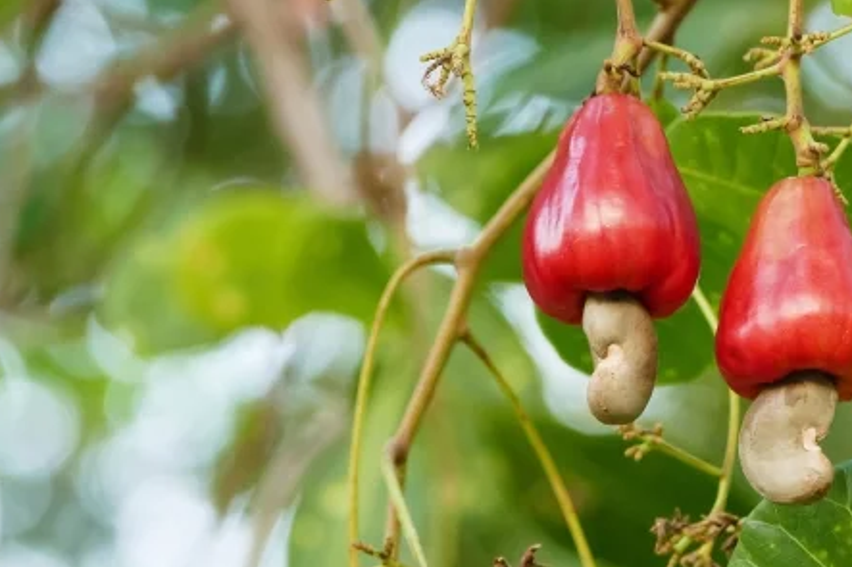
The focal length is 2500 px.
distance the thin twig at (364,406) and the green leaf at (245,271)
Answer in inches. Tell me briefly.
Straight-line distance, the thin twig at (364,406) to the green leaf at (245,271): 14.4 inches.
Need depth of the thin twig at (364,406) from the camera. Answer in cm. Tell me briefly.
From the lens, the thin twig at (364,406) is about 66.2 centimetres away.
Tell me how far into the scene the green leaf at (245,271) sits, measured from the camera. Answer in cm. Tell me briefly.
The green leaf at (245,271) appears at a camera distance of 102.1 centimetres.
